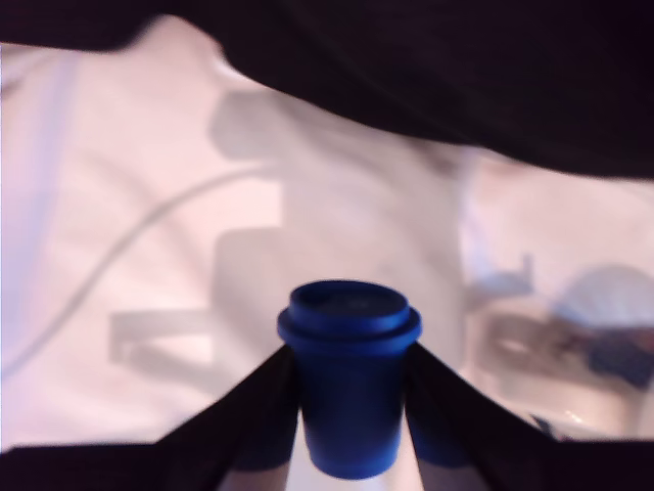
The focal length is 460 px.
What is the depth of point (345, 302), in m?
0.121
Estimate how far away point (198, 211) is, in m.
0.190
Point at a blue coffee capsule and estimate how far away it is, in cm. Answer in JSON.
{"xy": [348, 373], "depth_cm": 10.3}
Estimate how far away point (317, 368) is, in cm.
10.5
